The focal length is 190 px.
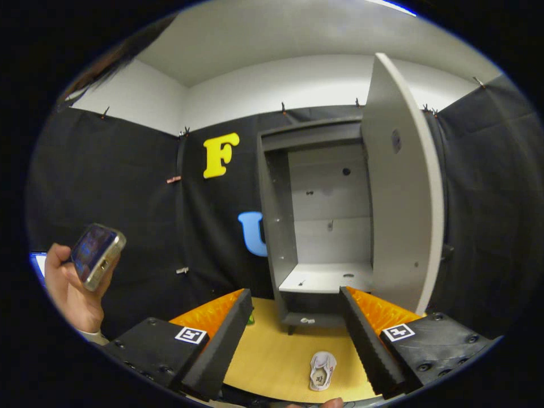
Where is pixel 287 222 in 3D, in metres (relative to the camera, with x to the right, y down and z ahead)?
(0.062, 0.089, 0.778)

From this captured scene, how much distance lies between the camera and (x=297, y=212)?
870 millimetres

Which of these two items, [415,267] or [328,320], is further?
[328,320]

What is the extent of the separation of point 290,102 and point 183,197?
108.0 centimetres

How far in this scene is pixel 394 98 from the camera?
181 mm

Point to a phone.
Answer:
(97, 256)

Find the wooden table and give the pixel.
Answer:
(274, 351)

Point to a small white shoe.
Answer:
(321, 369)

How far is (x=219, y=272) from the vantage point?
117.1 cm

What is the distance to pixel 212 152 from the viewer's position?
1.212m

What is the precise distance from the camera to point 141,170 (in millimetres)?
945

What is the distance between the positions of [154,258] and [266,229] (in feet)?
2.772

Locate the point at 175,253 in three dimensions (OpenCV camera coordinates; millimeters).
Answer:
(-672, 369, 1111)

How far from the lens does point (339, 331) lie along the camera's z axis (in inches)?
23.35

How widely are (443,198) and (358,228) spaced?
74.6 cm

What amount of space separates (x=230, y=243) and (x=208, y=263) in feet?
0.854

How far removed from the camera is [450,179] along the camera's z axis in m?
0.766

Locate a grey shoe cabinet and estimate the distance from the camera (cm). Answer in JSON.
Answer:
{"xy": [274, 221], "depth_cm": 66.6}

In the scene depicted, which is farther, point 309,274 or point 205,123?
point 205,123

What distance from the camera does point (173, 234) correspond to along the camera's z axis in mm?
1128

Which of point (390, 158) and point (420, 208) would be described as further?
point (390, 158)
